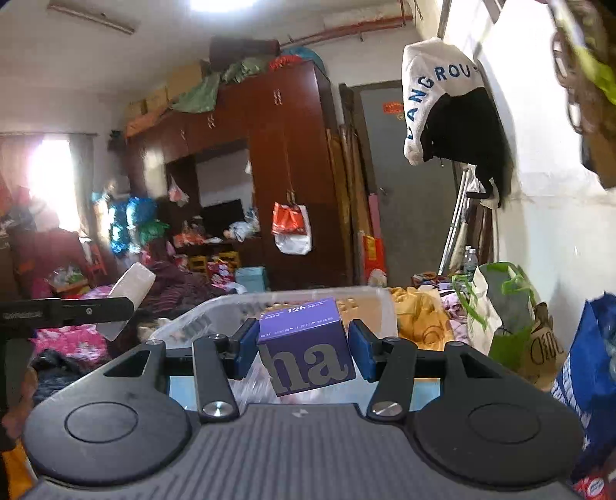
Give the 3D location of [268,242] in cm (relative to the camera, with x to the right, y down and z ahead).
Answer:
(-35.1, -14.0, 268.4)

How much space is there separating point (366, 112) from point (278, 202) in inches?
47.58

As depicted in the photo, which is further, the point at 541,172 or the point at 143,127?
the point at 143,127

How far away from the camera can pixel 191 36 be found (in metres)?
2.303

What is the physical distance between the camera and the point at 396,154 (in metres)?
2.432

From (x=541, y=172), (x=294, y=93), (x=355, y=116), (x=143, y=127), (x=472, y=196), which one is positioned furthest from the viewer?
(x=143, y=127)

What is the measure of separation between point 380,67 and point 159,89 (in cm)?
273.3

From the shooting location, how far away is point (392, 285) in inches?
103.15

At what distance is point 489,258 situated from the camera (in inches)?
52.56

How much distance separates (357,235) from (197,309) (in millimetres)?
2316

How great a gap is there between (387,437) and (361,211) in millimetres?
2699

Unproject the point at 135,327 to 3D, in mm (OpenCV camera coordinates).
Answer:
(-664, 274, 956)

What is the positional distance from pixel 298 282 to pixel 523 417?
263.3 centimetres

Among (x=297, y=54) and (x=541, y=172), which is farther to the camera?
(x=297, y=54)

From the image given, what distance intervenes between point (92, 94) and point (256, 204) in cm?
314.2

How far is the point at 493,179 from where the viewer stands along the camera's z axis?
1.048 m

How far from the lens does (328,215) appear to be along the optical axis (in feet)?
8.068

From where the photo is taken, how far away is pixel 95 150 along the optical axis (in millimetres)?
2990

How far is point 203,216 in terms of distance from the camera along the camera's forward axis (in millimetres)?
3264

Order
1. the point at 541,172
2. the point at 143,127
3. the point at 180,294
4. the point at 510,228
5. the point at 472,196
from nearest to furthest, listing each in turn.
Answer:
the point at 541,172 → the point at 510,228 → the point at 472,196 → the point at 180,294 → the point at 143,127

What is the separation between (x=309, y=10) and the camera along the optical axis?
2228 millimetres

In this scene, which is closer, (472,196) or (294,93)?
(472,196)

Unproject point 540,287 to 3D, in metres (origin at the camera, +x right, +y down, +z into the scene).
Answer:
(0.846, 0.109, 0.773)
